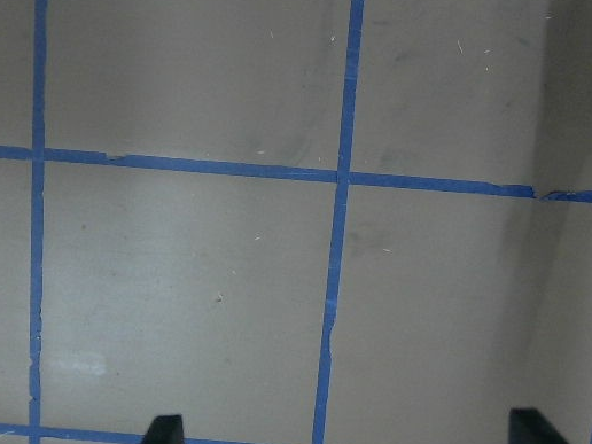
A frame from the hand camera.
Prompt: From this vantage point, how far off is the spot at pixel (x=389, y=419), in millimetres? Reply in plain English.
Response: Seen from the camera, the spot at pixel (x=389, y=419) lies at a depth of 450 millimetres.

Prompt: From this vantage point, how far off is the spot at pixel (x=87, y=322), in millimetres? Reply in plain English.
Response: Seen from the camera, the spot at pixel (x=87, y=322) lies at a depth of 445 millimetres.

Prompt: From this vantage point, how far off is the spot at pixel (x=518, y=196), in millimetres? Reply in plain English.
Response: Seen from the camera, the spot at pixel (x=518, y=196) lies at a depth of 424 millimetres.

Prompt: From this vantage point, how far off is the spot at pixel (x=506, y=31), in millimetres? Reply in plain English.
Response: Seen from the camera, the spot at pixel (x=506, y=31) lies at a depth of 408 millimetres.

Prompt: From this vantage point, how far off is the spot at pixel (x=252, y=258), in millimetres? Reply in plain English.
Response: Seen from the camera, the spot at pixel (x=252, y=258) lies at a depth of 435 millimetres.

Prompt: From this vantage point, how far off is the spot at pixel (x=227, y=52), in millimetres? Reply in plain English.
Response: Seen from the camera, the spot at pixel (x=227, y=52) lies at a depth of 414 millimetres.

